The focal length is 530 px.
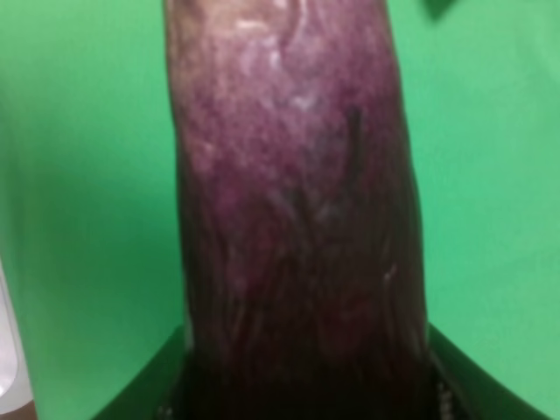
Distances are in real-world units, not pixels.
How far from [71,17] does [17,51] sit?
35mm

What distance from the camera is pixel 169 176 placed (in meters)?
0.306

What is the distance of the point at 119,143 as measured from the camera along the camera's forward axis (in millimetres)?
301

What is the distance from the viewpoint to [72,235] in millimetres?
306

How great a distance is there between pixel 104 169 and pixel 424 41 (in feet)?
0.644

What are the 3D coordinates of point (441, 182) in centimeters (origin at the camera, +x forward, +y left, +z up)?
(31.9, -9.5, 1.7)

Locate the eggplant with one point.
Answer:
[297,192]

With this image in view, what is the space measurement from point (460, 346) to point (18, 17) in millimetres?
316

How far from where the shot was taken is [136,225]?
0.308m

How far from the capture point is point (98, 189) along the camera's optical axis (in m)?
0.304

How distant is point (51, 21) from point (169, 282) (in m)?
0.157

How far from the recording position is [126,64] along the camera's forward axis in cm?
29.6

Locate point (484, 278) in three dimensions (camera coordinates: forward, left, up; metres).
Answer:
(0.328, -0.124, -0.041)

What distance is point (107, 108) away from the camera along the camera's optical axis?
0.298 m

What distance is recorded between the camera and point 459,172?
31.9 cm

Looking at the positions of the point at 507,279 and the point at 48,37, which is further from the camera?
the point at 507,279

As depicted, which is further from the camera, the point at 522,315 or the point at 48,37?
the point at 522,315
